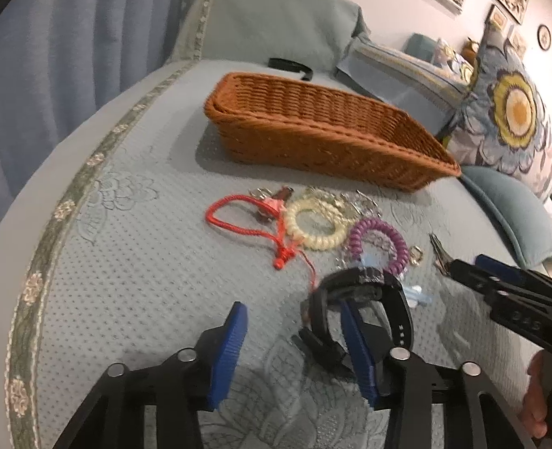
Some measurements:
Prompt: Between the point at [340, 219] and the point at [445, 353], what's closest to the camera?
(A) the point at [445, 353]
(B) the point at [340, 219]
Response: (A) the point at [445, 353]

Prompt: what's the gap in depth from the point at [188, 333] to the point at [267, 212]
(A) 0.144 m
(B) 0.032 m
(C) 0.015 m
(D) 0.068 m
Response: (D) 0.068 m

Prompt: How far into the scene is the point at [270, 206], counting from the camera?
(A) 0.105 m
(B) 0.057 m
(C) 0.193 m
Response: (C) 0.193 m

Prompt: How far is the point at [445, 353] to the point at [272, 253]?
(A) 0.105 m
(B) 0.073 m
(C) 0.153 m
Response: (C) 0.153 m

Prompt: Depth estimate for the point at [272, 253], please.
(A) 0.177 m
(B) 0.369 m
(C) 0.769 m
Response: (A) 0.177 m

